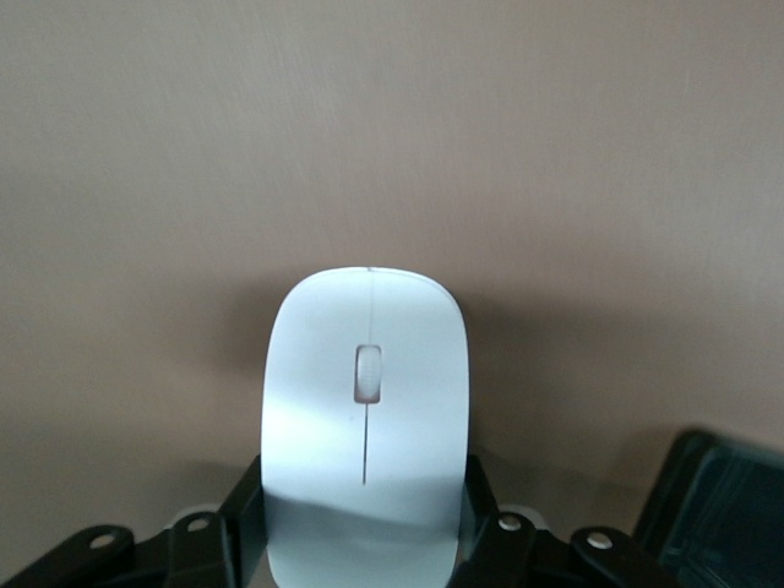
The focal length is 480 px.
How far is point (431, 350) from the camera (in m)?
0.130
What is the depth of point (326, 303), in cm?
13.0
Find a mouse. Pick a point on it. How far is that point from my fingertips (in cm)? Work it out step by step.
Where the fingertips would meet: at (366, 478), depth ~ 16.4 cm
Mouse: at (365, 403), depth ~ 12.6 cm
Forward = object depth - fingertip depth = 12.6 - 16.4 = -3.8 cm
Right of the fingertips ~ 0.2 cm
Down from the fingertips ~ -3.4 cm
Distance = sqrt(forward**2 + right**2 + down**2) = sqrt((-3.8)**2 + 0.2**2 + (-3.4)**2) = 5.1 cm
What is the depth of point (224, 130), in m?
0.142
